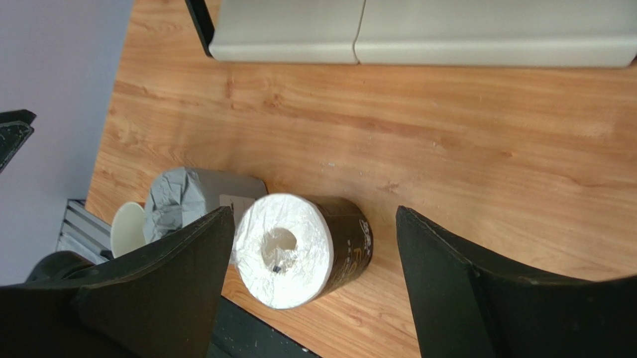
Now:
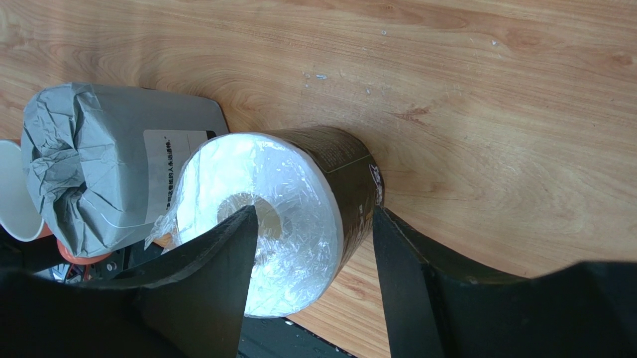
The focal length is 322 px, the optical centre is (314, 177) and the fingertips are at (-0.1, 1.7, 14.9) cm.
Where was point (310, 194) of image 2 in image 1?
[315, 228]
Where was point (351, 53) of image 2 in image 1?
[350, 150]
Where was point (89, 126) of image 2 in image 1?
[191, 190]
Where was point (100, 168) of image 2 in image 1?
[193, 216]
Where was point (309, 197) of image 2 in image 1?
[315, 230]
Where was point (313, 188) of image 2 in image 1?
[317, 224]
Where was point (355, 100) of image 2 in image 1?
[352, 179]
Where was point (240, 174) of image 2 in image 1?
[275, 217]
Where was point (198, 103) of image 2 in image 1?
[251, 181]
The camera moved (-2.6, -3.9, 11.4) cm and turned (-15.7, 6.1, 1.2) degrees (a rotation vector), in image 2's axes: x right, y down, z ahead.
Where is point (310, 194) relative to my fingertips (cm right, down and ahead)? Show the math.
Match in image 1: (315, 228)
Lens distortion: small
Without the rotation = (315, 228) rotated by (15.7, -6.1, -1.2) degrees = (281, 139)
Shift in y = 139 - 194 = -55 px
Pixels from centre = 139 - 177 = -38 px
Depth = (focal length * move down - pixels from centre * move ahead) / shift = (322 * (-3.9) - (-38) * 11.4) / (-55) = (-1255.8 - (-433.2)) / (-55) = -822.6 / (-55) = 15.0 cm
Right of the camera = (x - centre x) * depth / focal length = (310 - 314) * 15.0 / 322 = -0.2 cm
Down from the camera = (y - centre y) * depth / focal length = (194 - 177) * 15.0 / 322 = 0.8 cm
From the fingertips = (right, down, depth) - fingertips = (-0.2, 0.8, 15.0) - (-0.1, 1.7, 14.9) = (-0.1, -0.9, 0.1) cm
If I closed now, would that point be between the fingertips? maybe
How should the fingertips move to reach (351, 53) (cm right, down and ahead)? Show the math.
Match in image 1: (350, 150)
Lens distortion: small
Without the rotation = (350, 150) rotated by (15.7, -6.1, -1.2) degrees = (315, 57)
Shift in x = 315 - 351 = -36 px
Pixels from centre = 315 - 314 = 1 px
Depth = (focal length * move right - pixels from centre * move ahead) / shift = (322 * (-2.6) - 1 * 11.4) / (-36) = (-837.2 - 11.4) / (-36) = -848.6 / (-36) = 23.6 cm
Right of the camera = (x - centre x) * depth / focal length = (351 - 314) * 23.6 / 322 = 2.7 cm
Down from the camera = (y - centre y) * depth / focal length = (53 - 177) * 23.6 / 322 = -9.1 cm
From the fingertips = (right, down, depth) - fingertips = (2.7, -9.1, 23.6) - (-0.1, 1.7, 14.9) = (2.8, -10.8, 8.7) cm
If I closed now, would that point be between the fingertips? no
